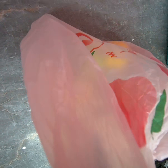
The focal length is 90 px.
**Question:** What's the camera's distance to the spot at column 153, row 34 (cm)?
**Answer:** 32.5 centimeters.

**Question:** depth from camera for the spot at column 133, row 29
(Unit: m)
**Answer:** 0.302 meters.

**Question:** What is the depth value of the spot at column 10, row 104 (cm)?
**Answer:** 23.0 centimeters.

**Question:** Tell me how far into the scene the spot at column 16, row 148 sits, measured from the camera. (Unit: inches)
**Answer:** 9.4 inches.

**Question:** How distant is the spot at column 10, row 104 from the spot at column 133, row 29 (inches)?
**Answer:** 15.8 inches.

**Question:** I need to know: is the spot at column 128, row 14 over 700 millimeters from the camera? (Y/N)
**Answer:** N.

